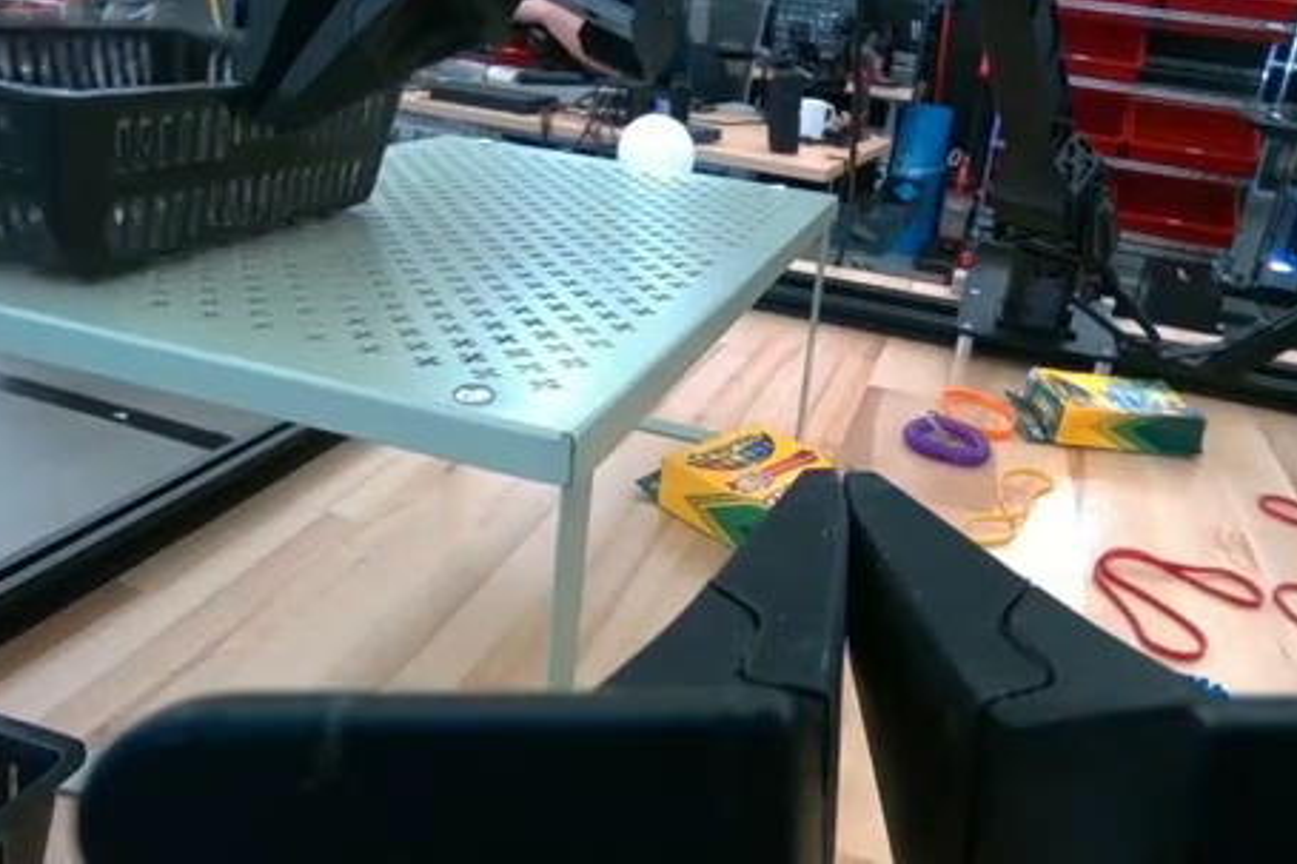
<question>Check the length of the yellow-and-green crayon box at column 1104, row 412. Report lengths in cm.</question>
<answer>Roughly 10.8 cm.</answer>
